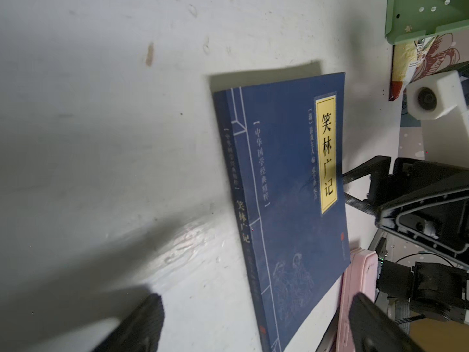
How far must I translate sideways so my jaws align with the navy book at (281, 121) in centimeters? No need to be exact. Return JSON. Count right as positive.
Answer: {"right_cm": 2}
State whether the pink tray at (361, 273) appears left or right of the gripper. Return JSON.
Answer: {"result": "right"}
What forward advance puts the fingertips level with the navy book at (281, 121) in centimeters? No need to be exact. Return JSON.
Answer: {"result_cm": 7}
